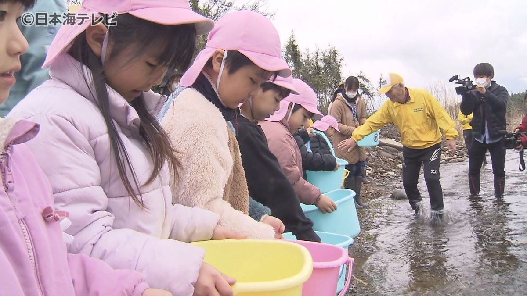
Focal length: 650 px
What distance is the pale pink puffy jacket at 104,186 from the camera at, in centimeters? 140.8 cm.
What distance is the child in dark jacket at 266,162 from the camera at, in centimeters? 208.9 cm.
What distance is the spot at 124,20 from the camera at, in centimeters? 148.3 cm.
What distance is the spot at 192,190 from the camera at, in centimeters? 168.8 cm.
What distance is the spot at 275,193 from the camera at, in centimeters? 213.5 cm.
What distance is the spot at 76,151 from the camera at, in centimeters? 133.9 cm.
